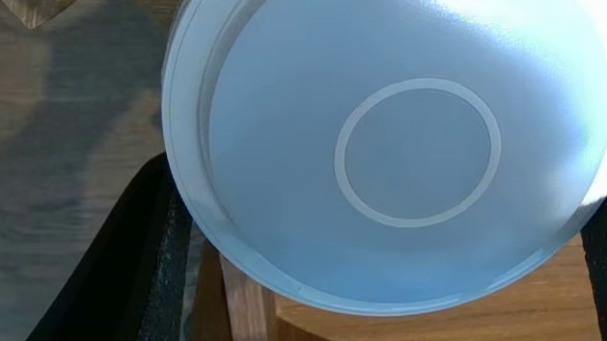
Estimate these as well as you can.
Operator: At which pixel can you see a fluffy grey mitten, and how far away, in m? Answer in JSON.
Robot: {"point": null, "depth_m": null}
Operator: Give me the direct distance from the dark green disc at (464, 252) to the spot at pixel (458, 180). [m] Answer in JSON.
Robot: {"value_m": null}
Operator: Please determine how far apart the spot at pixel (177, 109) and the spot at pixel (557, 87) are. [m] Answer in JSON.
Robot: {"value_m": 0.058}
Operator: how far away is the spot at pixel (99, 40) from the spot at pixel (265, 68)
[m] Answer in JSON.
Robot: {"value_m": 0.671}
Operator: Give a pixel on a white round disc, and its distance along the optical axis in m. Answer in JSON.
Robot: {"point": [403, 79], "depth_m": 0.093}
